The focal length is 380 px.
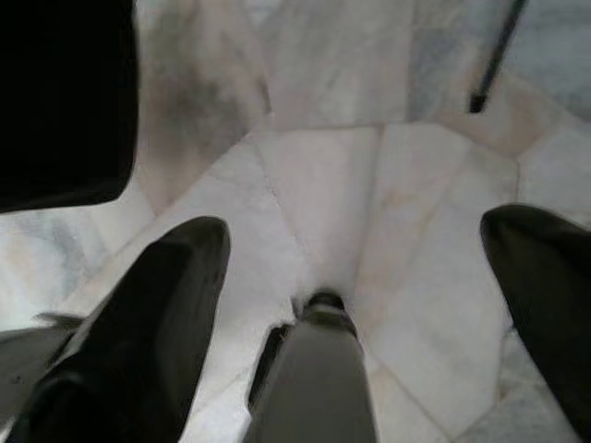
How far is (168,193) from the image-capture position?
0.673m

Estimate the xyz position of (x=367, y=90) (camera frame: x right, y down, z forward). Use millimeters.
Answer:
(121, -221, 649)

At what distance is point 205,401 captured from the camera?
0.680 metres

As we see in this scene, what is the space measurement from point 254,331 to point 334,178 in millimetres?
308

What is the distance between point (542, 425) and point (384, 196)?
0.475 m

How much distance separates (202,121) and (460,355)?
2.005ft

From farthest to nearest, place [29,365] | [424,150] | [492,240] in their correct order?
[424,150] → [29,365] → [492,240]

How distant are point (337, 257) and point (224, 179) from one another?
0.244 metres

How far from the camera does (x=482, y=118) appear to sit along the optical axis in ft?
2.086

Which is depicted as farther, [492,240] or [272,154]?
[272,154]

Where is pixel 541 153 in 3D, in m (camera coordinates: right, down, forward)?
(0.413, -0.108, 0.629)

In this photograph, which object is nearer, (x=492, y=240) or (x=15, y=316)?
(x=492, y=240)

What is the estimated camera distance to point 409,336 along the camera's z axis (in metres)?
0.645

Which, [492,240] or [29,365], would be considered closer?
[492,240]

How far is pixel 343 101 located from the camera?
2.139 feet

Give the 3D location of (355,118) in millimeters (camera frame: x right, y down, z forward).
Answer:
(100, -173, 651)

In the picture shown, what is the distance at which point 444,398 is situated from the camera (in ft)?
2.116

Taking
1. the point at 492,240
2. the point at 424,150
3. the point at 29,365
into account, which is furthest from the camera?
the point at 424,150

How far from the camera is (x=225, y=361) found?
0.673 metres

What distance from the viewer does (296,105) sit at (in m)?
0.657

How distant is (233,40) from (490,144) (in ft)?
1.599

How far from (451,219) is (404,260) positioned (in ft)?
0.349

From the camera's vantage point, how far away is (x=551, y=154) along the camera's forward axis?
2.060ft
